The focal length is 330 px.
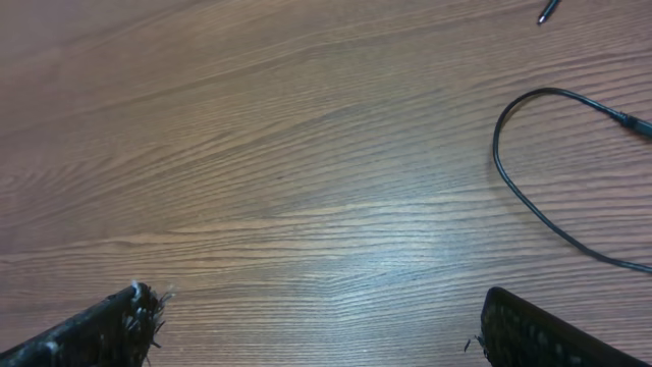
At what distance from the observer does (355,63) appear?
41.3cm

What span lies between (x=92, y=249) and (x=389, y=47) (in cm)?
45.8

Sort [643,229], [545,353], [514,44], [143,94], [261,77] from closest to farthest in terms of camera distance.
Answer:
[545,353], [643,229], [514,44], [261,77], [143,94]

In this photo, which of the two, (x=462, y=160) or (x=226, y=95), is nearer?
(x=462, y=160)

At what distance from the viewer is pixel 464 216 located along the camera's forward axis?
1.054 ft

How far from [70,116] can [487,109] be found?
0.600 m

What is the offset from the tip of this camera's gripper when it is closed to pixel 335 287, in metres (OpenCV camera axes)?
(0.013, 0.071, 0.236)

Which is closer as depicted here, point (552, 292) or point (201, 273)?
point (552, 292)

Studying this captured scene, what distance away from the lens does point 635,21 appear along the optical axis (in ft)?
1.116

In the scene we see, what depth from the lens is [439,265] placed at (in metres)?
0.313

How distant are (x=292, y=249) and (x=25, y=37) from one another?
0.660 metres

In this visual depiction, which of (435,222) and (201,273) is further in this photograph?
(201,273)

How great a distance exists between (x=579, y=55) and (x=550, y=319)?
0.385 metres

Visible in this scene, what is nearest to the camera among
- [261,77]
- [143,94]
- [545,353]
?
[545,353]

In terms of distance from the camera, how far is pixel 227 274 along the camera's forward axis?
0.364 metres

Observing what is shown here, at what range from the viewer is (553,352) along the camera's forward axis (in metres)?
0.067

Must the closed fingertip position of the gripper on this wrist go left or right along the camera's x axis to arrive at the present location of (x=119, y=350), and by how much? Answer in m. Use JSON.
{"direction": "left", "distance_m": 0.049}

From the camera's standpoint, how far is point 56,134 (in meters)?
0.514

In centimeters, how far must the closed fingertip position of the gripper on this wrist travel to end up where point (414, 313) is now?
24.2

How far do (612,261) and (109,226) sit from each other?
1.792ft

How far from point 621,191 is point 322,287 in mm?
289

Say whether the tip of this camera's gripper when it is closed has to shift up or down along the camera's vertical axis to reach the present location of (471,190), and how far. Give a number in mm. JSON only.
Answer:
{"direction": "up", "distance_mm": 27}

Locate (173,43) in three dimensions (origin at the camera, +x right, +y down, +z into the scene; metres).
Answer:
(-0.234, -0.217, 0.514)

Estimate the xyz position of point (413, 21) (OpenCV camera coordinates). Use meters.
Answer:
(0.113, -0.200, 0.412)

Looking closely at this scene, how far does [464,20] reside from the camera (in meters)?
0.393

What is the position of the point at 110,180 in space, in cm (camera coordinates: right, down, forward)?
(-29.4, -0.1, 45.3)

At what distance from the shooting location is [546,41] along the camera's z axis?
0.358m
